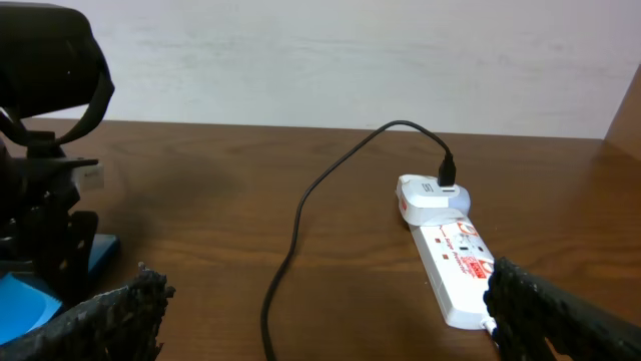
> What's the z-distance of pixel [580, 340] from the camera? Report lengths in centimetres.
It's 6.2 centimetres away.
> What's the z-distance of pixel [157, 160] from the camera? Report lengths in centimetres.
It's 49.0 centimetres away.
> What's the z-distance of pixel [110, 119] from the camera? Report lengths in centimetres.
It's 61.0 centimetres away.
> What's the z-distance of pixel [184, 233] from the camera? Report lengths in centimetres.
It's 35.7 centimetres away.
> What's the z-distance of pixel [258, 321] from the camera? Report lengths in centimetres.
It's 26.9 centimetres away.
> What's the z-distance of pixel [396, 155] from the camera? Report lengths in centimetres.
It's 52.9 centimetres away.
